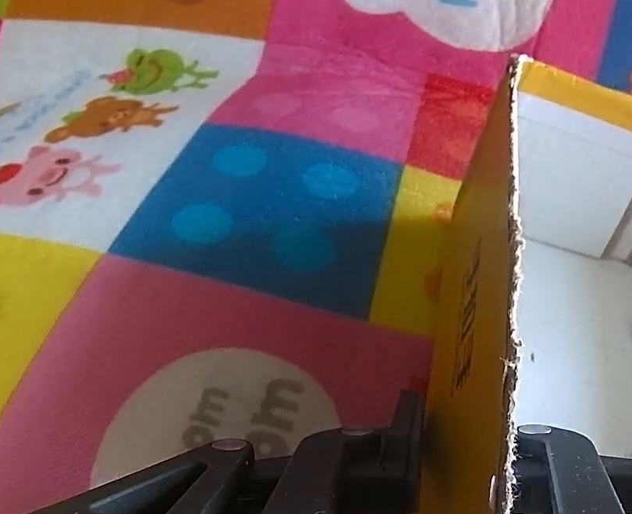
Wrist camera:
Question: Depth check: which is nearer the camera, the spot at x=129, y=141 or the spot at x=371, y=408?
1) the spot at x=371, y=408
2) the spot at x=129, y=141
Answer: 1

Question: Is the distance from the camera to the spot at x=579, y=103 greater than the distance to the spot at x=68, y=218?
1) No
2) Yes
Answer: 1

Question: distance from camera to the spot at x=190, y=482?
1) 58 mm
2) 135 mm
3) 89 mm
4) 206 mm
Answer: 3

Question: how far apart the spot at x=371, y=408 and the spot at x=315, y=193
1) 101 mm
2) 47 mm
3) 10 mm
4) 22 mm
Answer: 1

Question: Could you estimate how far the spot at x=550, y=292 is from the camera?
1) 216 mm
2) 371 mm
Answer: 1

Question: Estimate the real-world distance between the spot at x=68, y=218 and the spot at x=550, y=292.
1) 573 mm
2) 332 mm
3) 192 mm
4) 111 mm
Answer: 3

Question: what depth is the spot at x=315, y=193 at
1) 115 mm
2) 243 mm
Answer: 2

